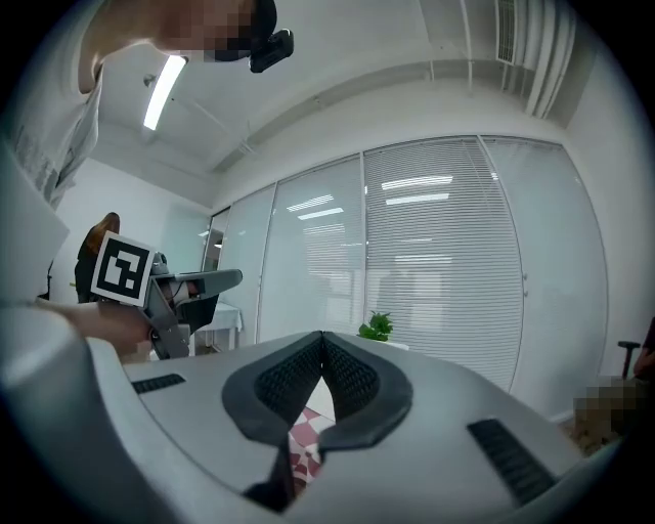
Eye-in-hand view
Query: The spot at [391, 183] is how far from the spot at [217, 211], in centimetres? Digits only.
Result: 312.7
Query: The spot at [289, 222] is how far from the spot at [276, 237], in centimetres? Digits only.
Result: 21.7
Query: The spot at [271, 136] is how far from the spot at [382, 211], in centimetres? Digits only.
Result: 262.0
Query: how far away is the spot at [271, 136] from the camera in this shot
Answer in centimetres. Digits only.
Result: 229.1
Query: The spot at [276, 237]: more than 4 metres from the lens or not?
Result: no
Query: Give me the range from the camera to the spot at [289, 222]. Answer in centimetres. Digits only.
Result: 157.8
